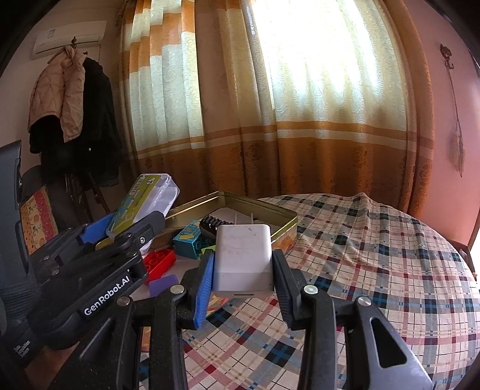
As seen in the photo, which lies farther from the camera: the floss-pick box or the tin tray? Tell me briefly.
The tin tray sits farther back.
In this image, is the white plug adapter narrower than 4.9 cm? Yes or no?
Yes
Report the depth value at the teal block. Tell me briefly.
25.6 cm or so.
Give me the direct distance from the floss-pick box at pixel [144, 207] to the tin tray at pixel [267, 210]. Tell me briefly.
Around 22.8 cm.
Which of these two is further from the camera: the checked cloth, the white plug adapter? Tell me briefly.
Probably the checked cloth.
